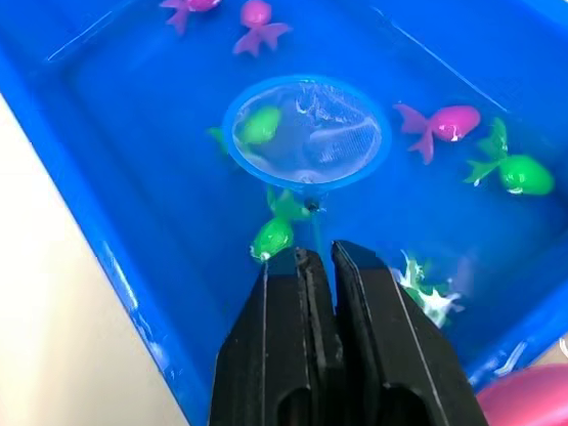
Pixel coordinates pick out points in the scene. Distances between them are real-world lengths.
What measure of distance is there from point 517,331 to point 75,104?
248 mm

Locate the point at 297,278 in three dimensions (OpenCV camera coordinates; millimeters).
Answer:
(3, 12, 75)

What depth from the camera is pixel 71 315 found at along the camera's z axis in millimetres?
210

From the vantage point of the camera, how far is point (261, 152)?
0.571 feet

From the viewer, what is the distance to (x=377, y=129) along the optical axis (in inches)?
6.87

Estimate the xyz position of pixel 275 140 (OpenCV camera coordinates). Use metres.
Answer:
(-0.003, -0.032, 0.177)

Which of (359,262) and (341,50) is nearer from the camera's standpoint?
(359,262)

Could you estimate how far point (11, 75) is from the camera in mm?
177

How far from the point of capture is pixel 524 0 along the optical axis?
0.533 feet

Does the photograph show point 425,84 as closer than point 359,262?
No

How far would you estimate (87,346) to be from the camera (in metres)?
0.204

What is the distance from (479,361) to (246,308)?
0.079 m

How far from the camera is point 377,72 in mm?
215

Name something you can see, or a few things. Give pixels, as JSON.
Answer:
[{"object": "net", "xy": [306, 133]}]

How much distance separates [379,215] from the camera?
0.184 meters

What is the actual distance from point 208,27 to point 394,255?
0.571ft

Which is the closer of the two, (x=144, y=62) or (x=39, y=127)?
(x=39, y=127)

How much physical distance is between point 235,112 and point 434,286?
0.382 feet
